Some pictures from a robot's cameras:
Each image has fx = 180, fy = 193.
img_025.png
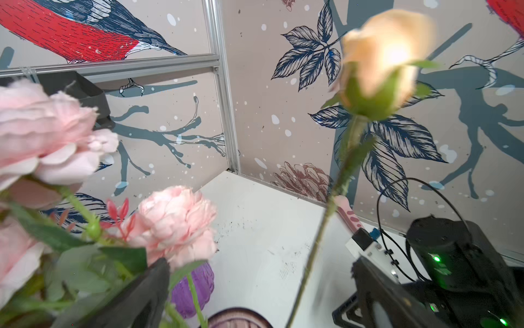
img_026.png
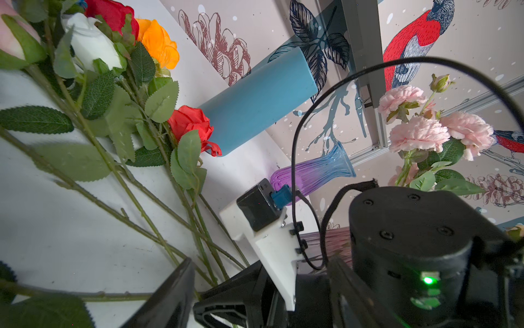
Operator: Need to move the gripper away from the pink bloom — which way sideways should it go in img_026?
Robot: left
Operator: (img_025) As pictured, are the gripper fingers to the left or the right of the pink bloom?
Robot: right
